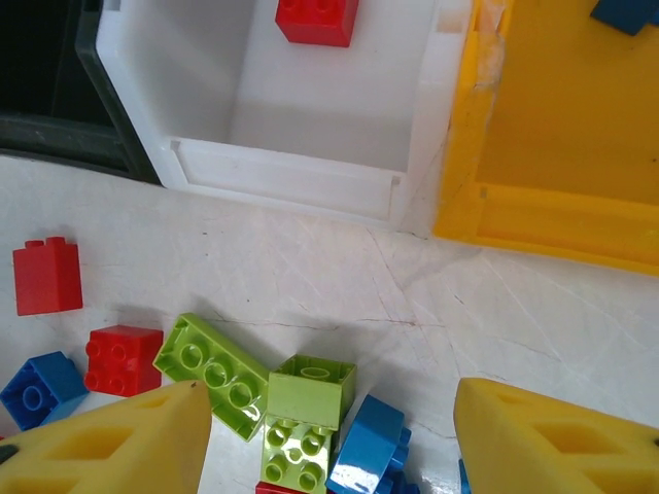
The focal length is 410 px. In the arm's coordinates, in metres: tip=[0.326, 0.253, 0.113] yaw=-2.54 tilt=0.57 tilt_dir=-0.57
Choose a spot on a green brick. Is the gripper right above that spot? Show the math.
Green brick: pixel (310, 388)
Where the gripper would land: (383, 336)
Error right in the image ≈ -0.026 m
Error up in the image ≈ -0.017 m
Image right, in the arm's axes = (cos(yaw), sin(yaw)) = (cos(-2.54), sin(-2.54)) = (-0.824, -0.566)
Image up, in the arm's axes = (-sin(yaw), cos(yaw)) = (0.566, -0.824)
Move = error right × image right + error up × image up = -0.026 × (-0.824, -0.566) + (-0.017) × (0.566, -0.824) = (0.012, 0.029) m
Target = tip + move = (0.326, 0.253) + (0.012, 0.029) = (0.338, 0.282) m
Distance to move = √(0.012² + 0.029²) = 0.031 m
Lined up (within 0.02 m)? 0.031 ≥ 0.02, so no
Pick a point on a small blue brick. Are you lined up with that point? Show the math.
Small blue brick: pixel (46, 390)
Where the gripper would land: (383, 336)
Error right in the image ≈ -0.180 m
Error up in the image ≈ -0.031 m
Image right, in the arm's axes = (cos(yaw), sin(yaw)) = (cos(-2.54), sin(-2.54)) = (-0.824, -0.566)
Image up, in the arm's axes = (-sin(yaw), cos(yaw)) = (0.566, -0.824)
Move = error right × image right + error up × image up = -0.180 × (-0.824, -0.566) + (-0.031) × (0.566, -0.824) = (0.131, 0.127) m
Target = tip + move = (0.326, 0.253) + (0.131, 0.127) = (0.457, 0.380) m
Distance to move = √(0.131² + 0.127²) = 0.182 m
Lined up (within 0.02 m)? 0.182 ≥ 0.02, so no
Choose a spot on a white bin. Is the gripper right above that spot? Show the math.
White bin: pixel (245, 115)
Where the gripper would land: (383, 336)
Error right in the image ≈ -0.068 m
Error up in the image ≈ 0.112 m
Image right, in the arm's axes = (cos(yaw), sin(yaw)) = (cos(-2.54), sin(-2.54)) = (-0.824, -0.566)
Image up, in the arm's axes = (-sin(yaw), cos(yaw)) = (0.566, -0.824)
Move = error right × image right + error up × image up = -0.068 × (-0.824, -0.566) + 0.112 × (0.566, -0.824) = (0.119, -0.054) m
Target = tip + move = (0.326, 0.253) + (0.119, -0.054) = (0.445, 0.199) m
Distance to move = √(0.119² + (-0.054)²) = 0.131 m
Lined up (within 0.02 m)? 0.131 ≥ 0.02, so no
